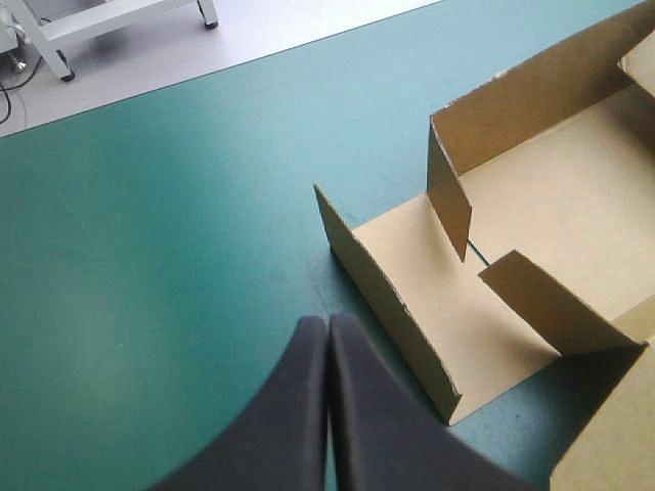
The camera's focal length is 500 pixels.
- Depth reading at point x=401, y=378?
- The depth is 39.4 cm.
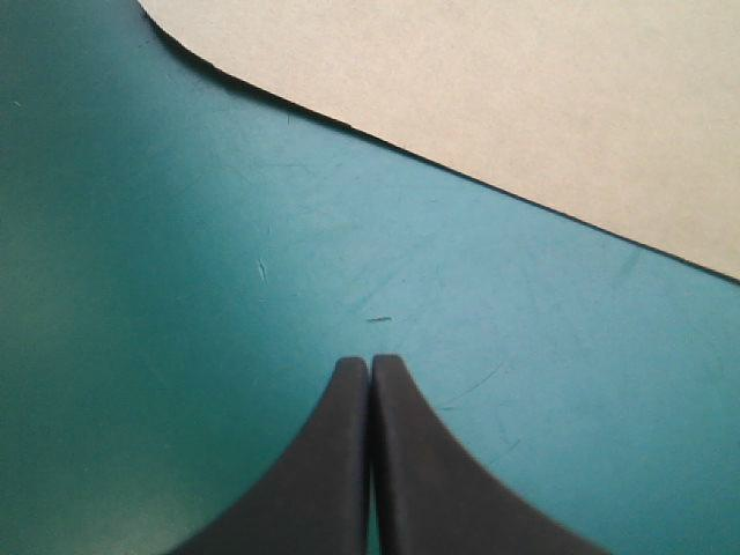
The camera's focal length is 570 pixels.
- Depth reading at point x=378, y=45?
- The depth is 25.9 cm.
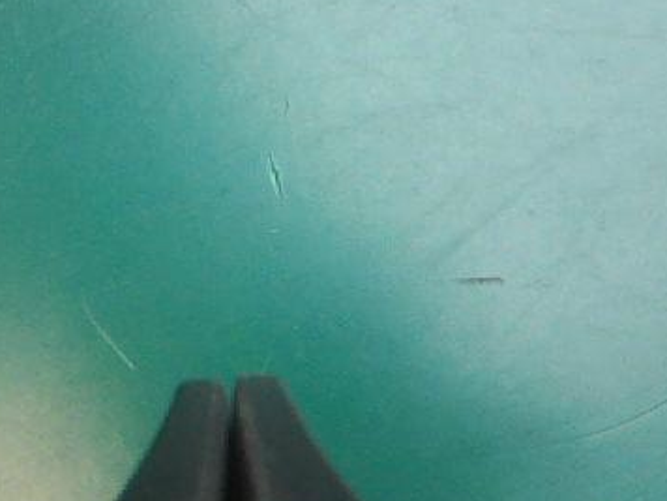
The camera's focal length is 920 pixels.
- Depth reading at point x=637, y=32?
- The depth is 21.2 cm.
